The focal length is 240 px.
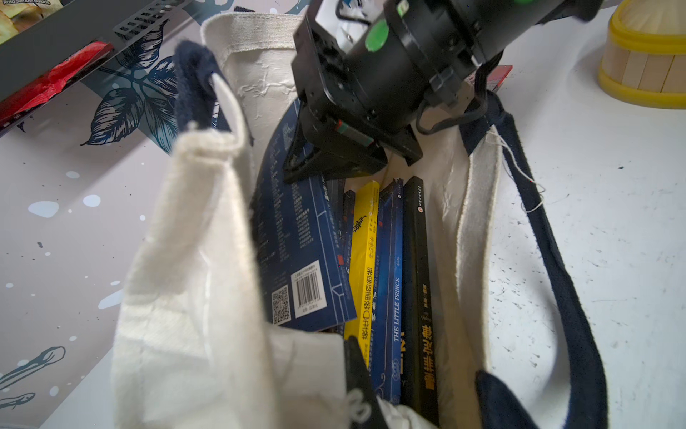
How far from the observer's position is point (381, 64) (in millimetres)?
126

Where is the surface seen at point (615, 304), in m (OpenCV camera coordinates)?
(0.210, 0.068, 0.183)

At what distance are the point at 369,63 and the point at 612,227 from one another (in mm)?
257

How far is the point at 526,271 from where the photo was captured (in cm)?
22.5

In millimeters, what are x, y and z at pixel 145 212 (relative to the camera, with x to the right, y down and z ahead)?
(-430, 5, 526)

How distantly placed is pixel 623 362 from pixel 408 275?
15.0 centimetres

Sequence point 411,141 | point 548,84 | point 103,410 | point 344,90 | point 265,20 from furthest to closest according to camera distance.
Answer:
point 103,410, point 548,84, point 265,20, point 411,141, point 344,90

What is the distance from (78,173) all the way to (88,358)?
368 mm

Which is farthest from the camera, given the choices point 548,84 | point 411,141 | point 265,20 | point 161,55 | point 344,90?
point 161,55

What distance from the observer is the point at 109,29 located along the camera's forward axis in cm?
32.6

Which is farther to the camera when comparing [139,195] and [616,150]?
[139,195]

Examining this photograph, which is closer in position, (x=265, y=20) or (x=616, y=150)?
(x=265, y=20)

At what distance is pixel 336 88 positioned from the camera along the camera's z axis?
12.5 cm

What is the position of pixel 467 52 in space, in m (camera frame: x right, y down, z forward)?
(0.061, -0.072, 0.117)

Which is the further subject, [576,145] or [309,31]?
[576,145]

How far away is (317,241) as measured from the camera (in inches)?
6.75

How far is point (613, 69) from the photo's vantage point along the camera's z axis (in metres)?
0.278

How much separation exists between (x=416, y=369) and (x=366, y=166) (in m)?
0.135

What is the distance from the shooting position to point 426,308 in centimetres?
18.7

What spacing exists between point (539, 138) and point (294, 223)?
12.72 inches

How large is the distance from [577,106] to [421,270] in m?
0.307

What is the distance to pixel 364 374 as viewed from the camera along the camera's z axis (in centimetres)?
7.1

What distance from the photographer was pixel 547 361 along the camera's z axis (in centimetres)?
18.3
